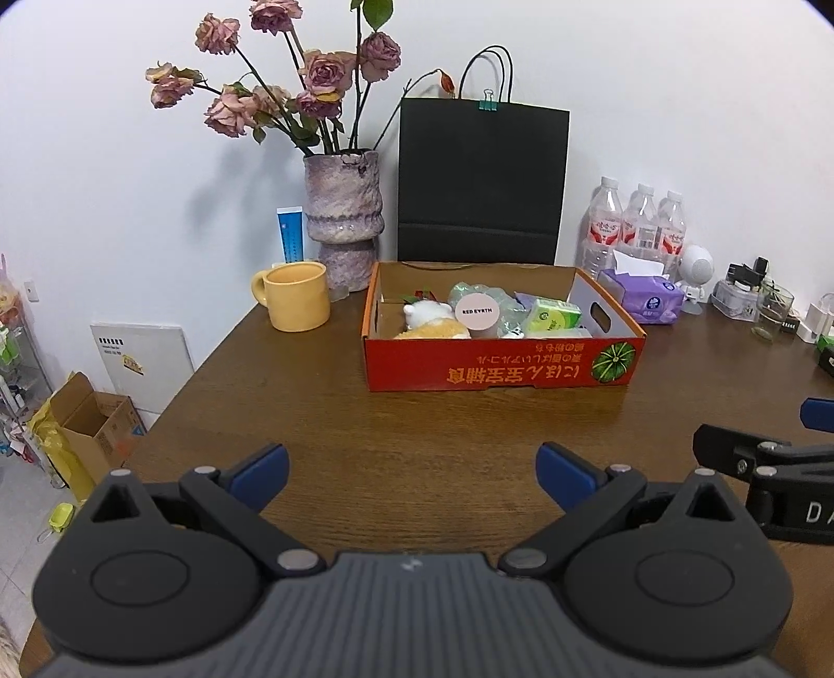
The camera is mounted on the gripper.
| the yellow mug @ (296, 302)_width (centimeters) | 9.5 |
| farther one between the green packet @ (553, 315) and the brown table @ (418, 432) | green packet |
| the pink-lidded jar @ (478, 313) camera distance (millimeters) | 469 |
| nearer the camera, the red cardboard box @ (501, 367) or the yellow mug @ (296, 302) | red cardboard box |
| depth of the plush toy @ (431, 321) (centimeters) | 44.8 |
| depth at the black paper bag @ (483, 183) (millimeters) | 534 |
